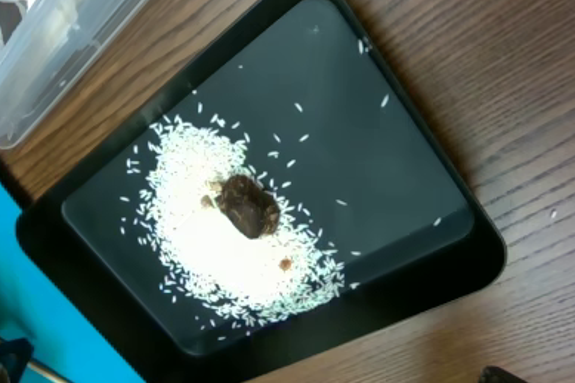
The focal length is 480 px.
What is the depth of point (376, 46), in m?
0.25
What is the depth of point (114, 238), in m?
0.36
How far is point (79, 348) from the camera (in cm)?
43.5
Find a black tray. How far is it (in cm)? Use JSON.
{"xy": [370, 157], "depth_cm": 27.8}
